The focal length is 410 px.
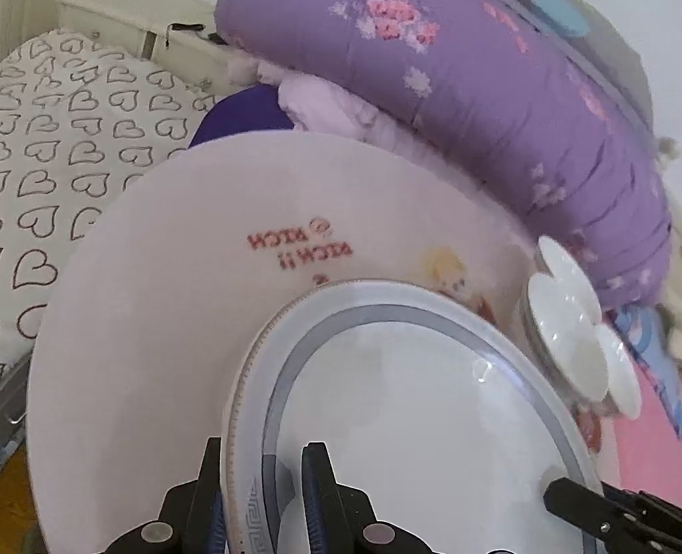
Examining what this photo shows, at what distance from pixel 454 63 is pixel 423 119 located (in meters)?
0.134

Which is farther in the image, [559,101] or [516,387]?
[559,101]

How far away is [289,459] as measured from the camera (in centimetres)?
12.3

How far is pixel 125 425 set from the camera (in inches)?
7.63

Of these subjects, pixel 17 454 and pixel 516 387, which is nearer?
pixel 516 387

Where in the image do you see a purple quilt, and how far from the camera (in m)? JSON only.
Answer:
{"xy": [466, 69], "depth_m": 0.680}

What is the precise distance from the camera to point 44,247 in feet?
2.784

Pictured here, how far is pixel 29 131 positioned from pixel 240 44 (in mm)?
736

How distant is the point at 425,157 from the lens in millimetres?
884

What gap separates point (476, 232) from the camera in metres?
0.583

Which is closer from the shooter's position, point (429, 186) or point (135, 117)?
point (429, 186)

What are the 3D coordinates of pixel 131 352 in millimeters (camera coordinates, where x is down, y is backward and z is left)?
(40, -217, 115)

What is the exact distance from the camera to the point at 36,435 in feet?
0.544

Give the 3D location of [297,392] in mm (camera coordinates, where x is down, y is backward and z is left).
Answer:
(38, -138, 14)

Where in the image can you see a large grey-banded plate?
[412, 455]

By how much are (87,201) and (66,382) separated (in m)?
0.971

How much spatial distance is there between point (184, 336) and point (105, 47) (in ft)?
5.662

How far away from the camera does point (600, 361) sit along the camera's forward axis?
0.386 metres

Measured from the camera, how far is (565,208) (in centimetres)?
74.9
